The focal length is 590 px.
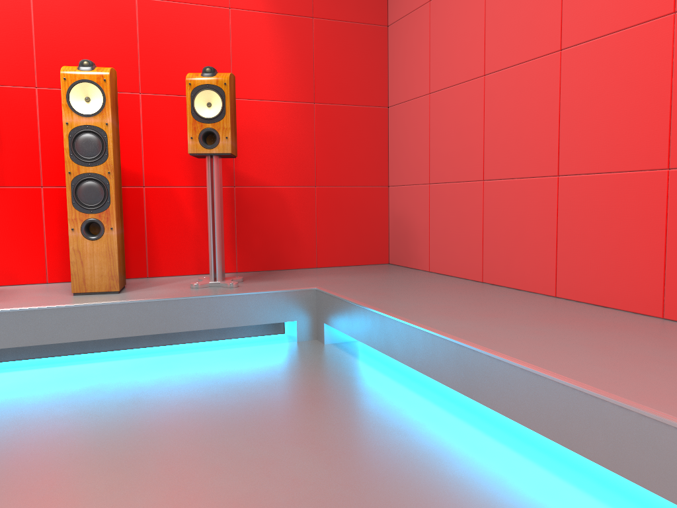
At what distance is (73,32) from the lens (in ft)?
9.88

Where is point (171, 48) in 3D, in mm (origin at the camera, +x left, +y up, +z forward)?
(911, 1121, 3201)

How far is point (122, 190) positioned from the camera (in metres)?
3.16

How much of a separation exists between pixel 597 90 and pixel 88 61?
2.12 m

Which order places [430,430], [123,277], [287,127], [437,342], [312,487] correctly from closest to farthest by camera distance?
[312,487]
[430,430]
[437,342]
[123,277]
[287,127]

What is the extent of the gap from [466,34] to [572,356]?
1959 mm

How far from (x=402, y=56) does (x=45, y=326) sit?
8.03 ft

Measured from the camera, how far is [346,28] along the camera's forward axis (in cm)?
358

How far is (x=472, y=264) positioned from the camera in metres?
2.97

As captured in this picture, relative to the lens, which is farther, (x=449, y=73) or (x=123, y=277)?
(x=449, y=73)

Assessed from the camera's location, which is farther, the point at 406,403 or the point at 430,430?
the point at 406,403

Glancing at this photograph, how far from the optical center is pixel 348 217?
368 cm

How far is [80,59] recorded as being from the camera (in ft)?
9.95

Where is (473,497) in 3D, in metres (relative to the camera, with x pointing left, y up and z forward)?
(-0.30, -0.54, 1.30)

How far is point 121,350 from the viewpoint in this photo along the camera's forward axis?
265 cm

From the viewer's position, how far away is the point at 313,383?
7.01 ft

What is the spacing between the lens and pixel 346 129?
3.63m

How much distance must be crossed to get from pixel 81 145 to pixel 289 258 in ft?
4.50

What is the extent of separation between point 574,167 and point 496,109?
579 millimetres

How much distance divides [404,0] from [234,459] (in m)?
2.91

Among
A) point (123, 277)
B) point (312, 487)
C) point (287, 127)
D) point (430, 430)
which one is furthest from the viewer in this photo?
point (287, 127)

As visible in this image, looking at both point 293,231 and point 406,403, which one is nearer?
point 406,403

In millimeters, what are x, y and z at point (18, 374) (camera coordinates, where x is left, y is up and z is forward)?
(1252, -470, 2297)
